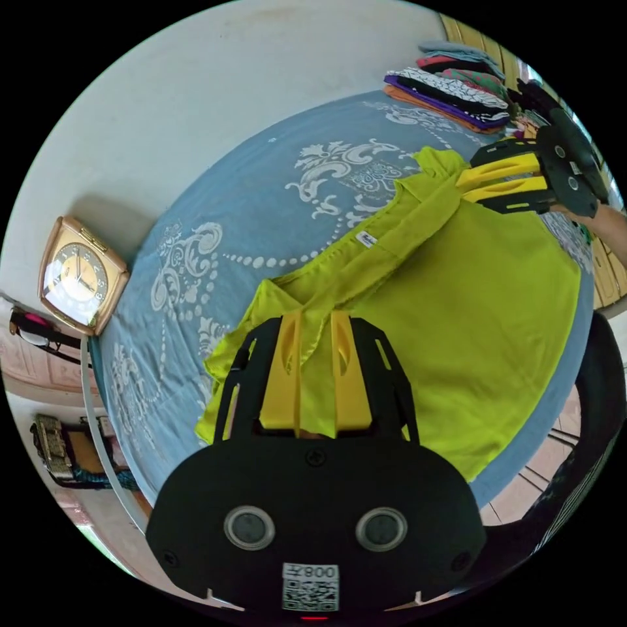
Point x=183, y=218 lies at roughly 51.5 centimeters from the camera.
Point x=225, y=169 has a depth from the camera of 52.1 centimeters.
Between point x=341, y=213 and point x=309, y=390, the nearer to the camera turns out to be point x=309, y=390.
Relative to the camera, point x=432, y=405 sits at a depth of 22.0 centimeters.
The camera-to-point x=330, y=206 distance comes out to 34.5 centimeters.
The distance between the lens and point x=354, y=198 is 33.4 centimeters.
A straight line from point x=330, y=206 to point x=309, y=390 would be 35.7 centimeters long.
